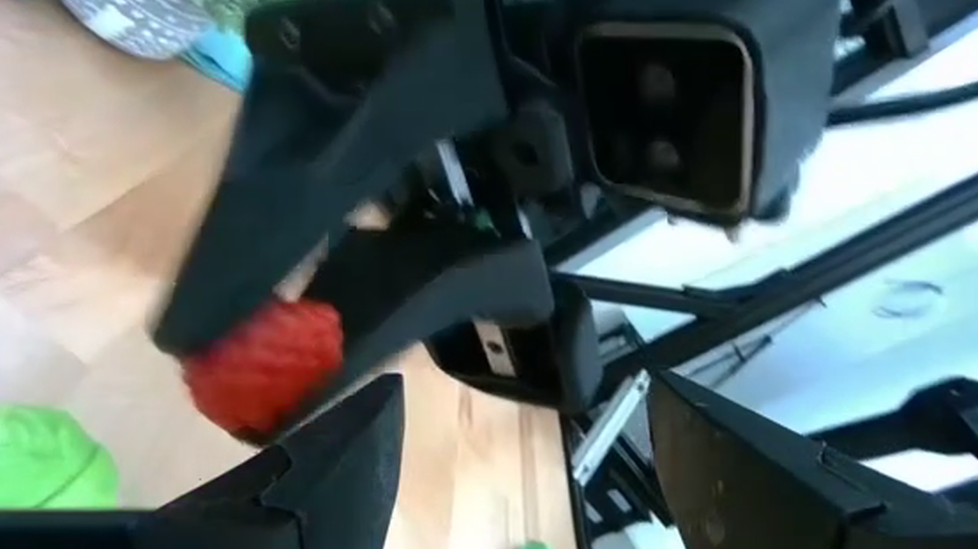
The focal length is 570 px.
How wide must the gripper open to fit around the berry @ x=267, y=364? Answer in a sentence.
The breadth of the berry @ x=267, y=364 is about 1.9 cm.
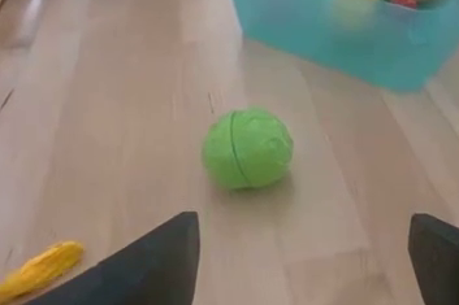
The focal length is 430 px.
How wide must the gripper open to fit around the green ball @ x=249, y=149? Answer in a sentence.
The breadth of the green ball @ x=249, y=149 is about 5.3 cm.
